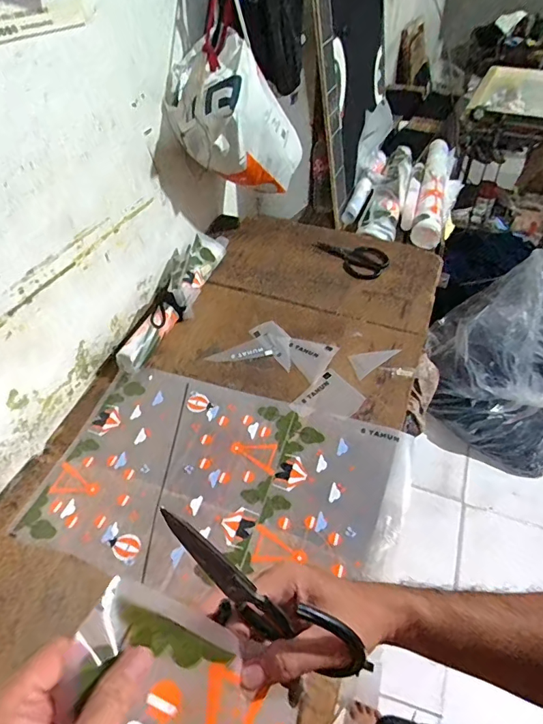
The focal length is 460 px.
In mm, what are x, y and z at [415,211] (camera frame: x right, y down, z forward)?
(404, -421, 1281)

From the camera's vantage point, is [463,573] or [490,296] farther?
[490,296]

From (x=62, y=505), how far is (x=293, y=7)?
1035 millimetres

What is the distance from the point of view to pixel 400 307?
3.348ft

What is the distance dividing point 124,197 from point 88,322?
25.2 centimetres

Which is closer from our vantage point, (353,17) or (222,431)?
(222,431)

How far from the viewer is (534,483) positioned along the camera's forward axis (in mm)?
1617

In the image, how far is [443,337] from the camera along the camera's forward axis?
2004 millimetres

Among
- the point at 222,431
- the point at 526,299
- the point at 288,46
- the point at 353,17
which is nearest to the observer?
the point at 222,431

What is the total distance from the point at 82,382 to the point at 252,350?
345 millimetres

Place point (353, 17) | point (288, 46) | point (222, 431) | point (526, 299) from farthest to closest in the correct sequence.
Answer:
1. point (526, 299)
2. point (353, 17)
3. point (288, 46)
4. point (222, 431)

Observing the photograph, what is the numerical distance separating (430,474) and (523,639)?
1.379m

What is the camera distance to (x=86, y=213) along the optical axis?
79.3 cm

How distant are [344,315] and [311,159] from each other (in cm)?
59.4

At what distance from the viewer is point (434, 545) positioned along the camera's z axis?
1521mm

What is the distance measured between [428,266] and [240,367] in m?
0.506

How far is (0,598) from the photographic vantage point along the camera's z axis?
0.661 metres

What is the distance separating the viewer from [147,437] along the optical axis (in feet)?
2.781

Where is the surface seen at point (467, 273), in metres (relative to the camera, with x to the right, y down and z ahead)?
(0.775, -0.352, 1.807)

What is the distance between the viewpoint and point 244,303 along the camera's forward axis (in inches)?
41.23

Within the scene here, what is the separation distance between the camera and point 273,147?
1.020m

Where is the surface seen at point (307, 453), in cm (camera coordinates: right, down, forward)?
(6.5, 16.1, 81.0)

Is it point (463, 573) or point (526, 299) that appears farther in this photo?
point (526, 299)
